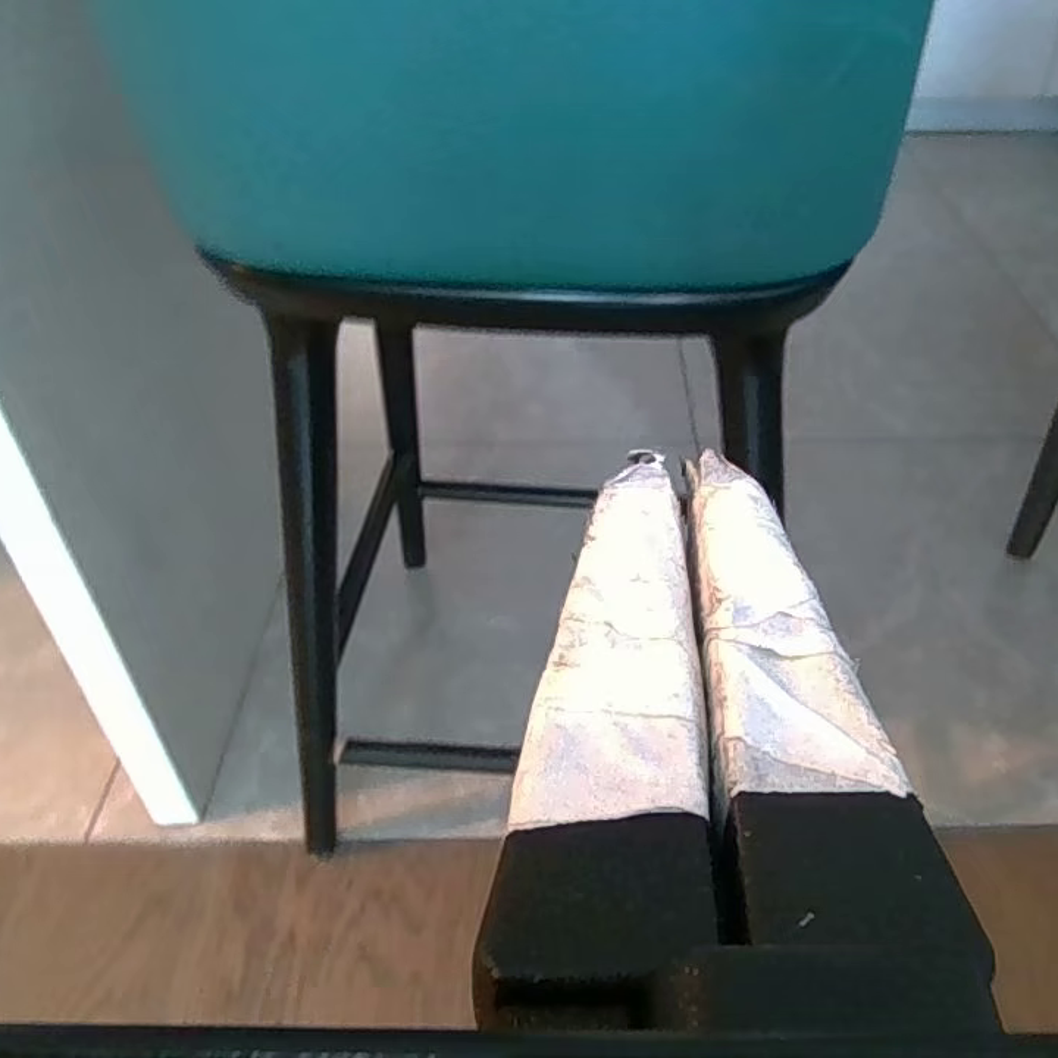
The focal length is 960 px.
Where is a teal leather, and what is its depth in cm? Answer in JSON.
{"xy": [588, 144], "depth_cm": 39.7}
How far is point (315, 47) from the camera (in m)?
0.375
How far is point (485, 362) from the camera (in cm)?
147.5
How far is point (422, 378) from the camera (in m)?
1.439
